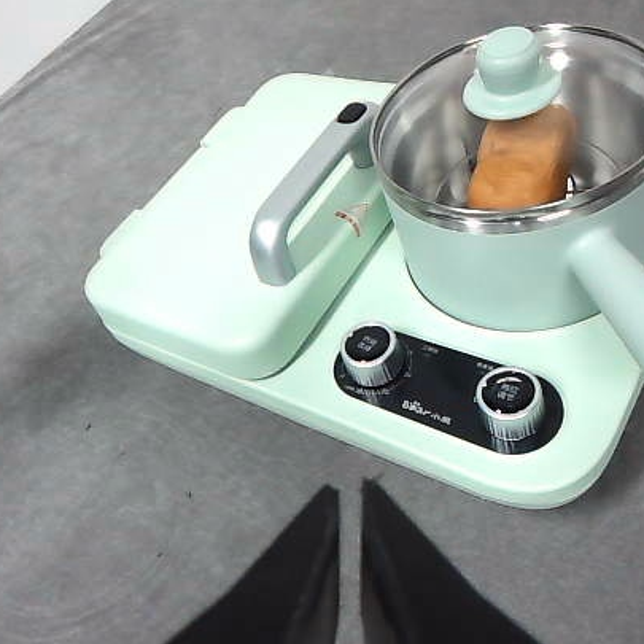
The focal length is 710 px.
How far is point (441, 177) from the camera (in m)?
0.42
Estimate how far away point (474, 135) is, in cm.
41.3
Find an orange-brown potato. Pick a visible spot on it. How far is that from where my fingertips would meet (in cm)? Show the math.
Where the fingertips would meet: pixel (352, 508), depth: about 12.3 cm
Orange-brown potato: pixel (522, 164), depth: about 37.4 cm
Forward = object depth - fingertip depth = 37.4 - 12.3 = 25.1 cm
Right of the fingertips: about 9.0 cm
Down from the fingertips: about -11.9 cm
Distance = sqrt(forward^2 + right^2 + down^2) = sqrt(25.1^2 + 9.0^2 + (-11.9)^2) = 29.2 cm
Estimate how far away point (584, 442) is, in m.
0.35
